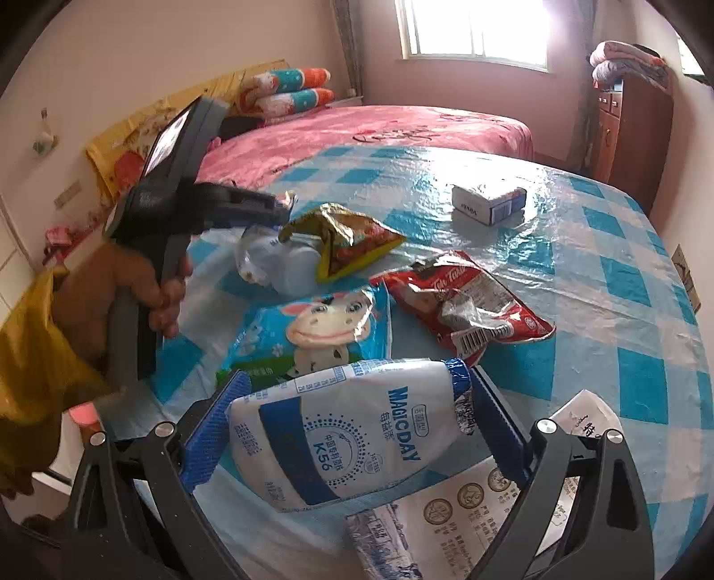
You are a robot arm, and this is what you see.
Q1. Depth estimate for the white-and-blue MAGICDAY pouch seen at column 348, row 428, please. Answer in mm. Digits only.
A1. 82

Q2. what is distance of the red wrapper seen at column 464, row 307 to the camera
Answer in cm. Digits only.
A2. 15.1

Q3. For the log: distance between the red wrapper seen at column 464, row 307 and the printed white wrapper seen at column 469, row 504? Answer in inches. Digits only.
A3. 4.2

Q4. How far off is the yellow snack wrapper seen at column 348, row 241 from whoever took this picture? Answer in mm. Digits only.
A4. 204

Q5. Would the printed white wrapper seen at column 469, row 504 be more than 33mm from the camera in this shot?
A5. yes

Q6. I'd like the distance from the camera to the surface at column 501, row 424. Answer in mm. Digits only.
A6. 73

